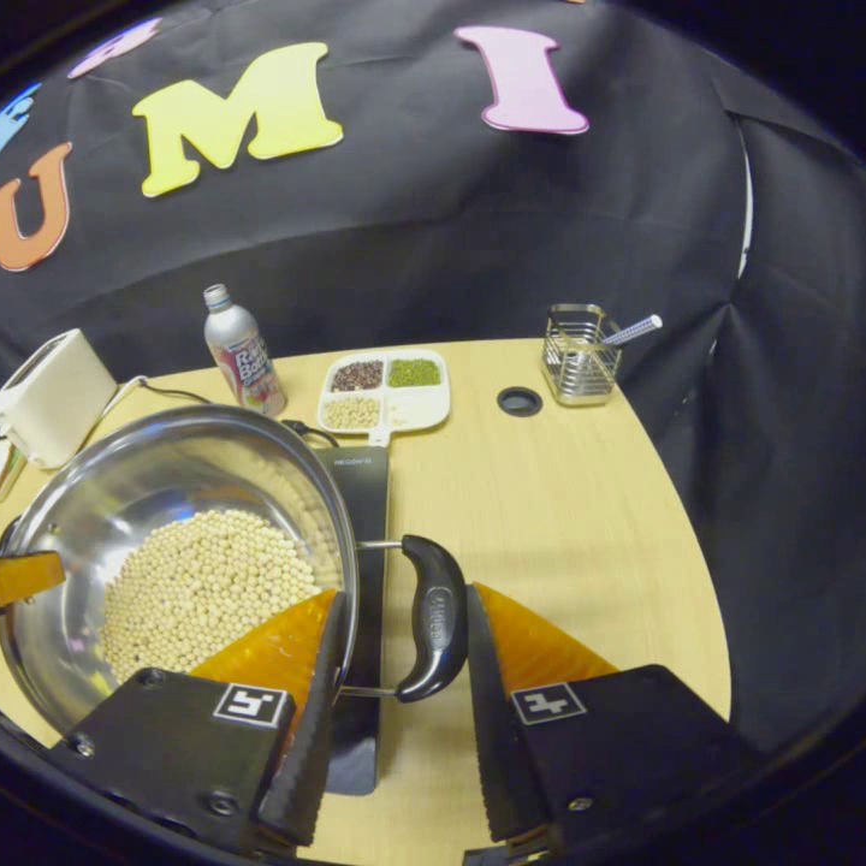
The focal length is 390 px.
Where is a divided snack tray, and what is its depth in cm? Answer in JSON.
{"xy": [417, 404], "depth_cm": 45.1}
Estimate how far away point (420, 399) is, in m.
0.456
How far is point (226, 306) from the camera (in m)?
0.382
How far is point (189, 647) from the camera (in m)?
0.177
